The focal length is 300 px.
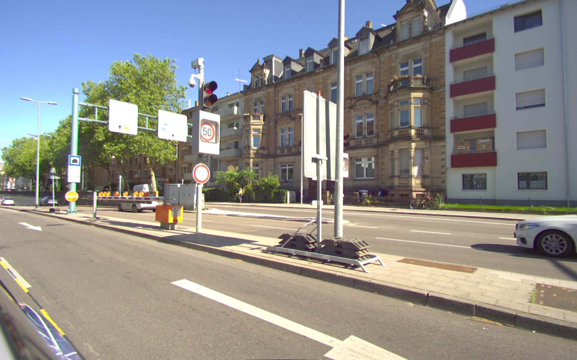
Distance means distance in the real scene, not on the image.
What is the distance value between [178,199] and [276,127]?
15.3 metres

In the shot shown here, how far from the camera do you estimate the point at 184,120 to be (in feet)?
75.5

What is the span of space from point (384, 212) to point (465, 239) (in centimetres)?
1153

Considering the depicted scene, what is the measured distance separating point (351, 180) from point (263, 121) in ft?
46.2

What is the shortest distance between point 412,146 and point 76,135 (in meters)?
49.2

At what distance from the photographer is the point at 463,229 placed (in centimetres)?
1277

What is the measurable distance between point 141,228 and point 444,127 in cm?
2302

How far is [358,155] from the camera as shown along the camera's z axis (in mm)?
29006

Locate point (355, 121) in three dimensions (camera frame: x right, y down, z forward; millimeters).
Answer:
(7082, -5520, 29764)

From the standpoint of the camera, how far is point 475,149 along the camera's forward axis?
23.8 metres

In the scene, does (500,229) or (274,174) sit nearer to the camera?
(500,229)

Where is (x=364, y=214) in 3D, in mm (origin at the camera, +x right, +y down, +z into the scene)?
(5636, 2409, 21096)

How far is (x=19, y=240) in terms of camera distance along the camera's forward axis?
920cm

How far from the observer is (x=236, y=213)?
23.0 meters

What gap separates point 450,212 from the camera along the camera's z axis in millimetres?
19589

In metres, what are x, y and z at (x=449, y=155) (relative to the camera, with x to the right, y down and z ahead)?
(13.08, -1.79, 23.76)

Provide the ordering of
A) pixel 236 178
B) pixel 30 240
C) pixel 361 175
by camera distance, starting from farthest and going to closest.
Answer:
pixel 236 178 > pixel 361 175 > pixel 30 240

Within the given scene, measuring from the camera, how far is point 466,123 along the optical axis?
23.0 meters

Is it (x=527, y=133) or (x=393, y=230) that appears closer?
(x=393, y=230)

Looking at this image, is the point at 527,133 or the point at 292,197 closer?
the point at 527,133

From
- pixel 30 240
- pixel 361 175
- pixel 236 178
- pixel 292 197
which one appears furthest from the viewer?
pixel 236 178

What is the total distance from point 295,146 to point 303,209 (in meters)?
10.5

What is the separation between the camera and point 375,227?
13.7 metres
